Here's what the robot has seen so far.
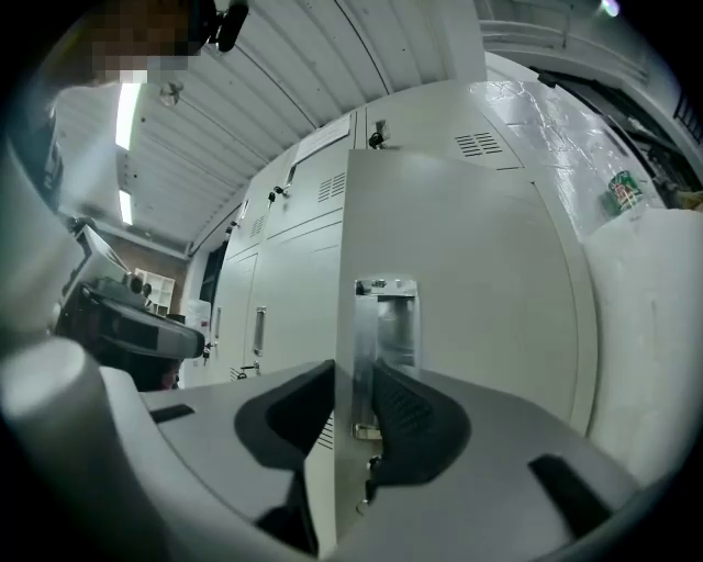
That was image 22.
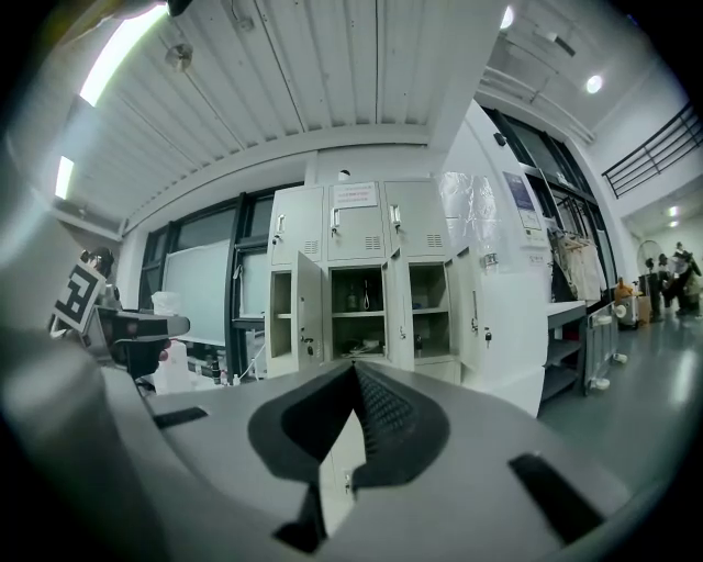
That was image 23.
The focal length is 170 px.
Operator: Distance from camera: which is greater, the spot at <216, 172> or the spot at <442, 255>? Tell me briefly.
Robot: The spot at <216, 172>, by depth.
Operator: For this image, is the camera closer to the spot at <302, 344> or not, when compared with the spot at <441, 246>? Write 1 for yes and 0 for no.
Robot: 1
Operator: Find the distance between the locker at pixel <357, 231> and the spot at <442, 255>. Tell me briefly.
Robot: The distance is about 16.1 inches.
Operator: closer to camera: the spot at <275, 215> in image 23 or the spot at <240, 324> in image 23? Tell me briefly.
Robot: That's the spot at <275, 215> in image 23.
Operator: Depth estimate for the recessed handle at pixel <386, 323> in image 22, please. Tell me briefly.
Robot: That's 4.5 inches.
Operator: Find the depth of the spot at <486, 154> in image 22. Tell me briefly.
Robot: It's roughly 7.1 inches from the lens.
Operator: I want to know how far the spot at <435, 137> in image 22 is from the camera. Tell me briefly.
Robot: That's 9.1 inches.
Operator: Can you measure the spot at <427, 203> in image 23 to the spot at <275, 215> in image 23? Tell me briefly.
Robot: About 31.6 inches, straight-line.
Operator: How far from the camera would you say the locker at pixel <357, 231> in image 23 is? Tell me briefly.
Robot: Roughly 29.8 inches from the viewpoint.
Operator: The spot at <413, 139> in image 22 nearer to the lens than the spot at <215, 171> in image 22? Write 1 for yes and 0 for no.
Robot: 1
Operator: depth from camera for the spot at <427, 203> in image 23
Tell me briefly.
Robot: 29.6 inches, roughly.
